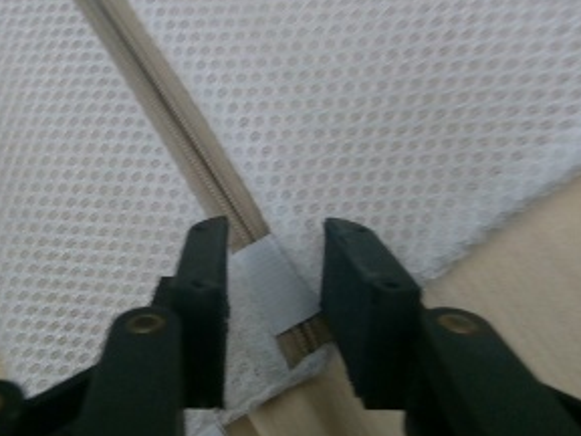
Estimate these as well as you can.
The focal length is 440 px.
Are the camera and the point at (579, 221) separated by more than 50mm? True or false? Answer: True.
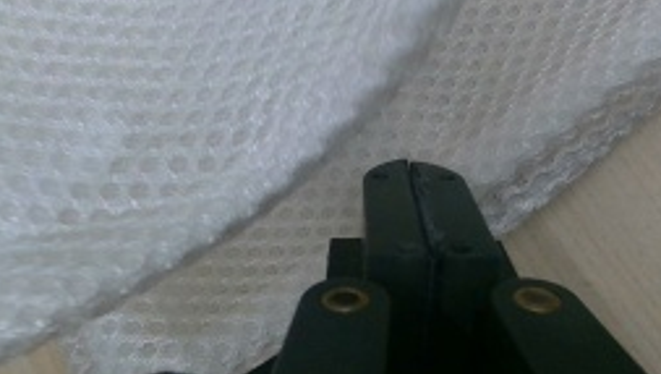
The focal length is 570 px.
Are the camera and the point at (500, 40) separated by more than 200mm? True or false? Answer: False.
